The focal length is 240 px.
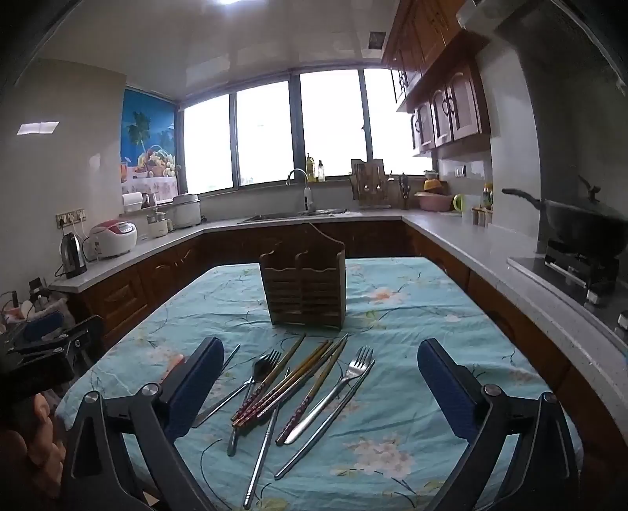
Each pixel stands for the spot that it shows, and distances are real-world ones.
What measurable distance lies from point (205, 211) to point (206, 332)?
2054 millimetres

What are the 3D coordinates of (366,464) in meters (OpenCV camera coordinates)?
(0.046, 0.189, 0.175)

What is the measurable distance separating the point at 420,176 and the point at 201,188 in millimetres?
2115

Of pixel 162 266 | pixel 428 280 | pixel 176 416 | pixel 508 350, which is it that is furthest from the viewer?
pixel 162 266

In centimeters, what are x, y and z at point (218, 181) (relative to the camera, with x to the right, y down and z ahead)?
(-99.8, -86.5, 214.2)

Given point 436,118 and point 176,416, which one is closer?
point 176,416

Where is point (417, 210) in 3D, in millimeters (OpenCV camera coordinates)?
(721, -431, 1643)

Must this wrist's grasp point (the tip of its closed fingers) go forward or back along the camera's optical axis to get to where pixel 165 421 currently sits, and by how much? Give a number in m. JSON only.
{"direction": "back", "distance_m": 0.071}

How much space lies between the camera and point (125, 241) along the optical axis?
1.01 m

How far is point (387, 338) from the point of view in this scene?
37.0cm

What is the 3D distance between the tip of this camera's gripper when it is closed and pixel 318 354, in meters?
0.23

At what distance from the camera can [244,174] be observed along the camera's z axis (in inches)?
83.92

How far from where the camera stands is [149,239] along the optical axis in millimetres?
1401

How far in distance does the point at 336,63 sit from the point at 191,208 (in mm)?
1919

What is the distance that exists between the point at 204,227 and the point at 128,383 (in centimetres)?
160.9

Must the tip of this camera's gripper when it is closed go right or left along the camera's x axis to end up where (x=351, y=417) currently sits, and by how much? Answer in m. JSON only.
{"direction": "right", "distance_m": 0.035}

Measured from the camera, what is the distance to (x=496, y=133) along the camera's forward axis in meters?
0.69

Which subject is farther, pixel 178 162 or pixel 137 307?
pixel 178 162

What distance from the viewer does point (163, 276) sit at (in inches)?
45.94

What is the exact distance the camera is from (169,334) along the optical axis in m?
0.40

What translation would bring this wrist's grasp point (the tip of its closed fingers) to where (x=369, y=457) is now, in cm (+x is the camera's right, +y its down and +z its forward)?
(4.9, 14.9, 5.2)

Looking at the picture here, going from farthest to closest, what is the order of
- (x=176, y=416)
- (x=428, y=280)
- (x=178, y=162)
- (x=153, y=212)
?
(x=178, y=162) > (x=153, y=212) > (x=428, y=280) > (x=176, y=416)

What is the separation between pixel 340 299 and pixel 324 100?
221.2 cm

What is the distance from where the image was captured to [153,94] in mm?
1382

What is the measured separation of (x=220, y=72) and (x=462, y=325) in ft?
8.15

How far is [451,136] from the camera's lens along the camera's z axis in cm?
102.7
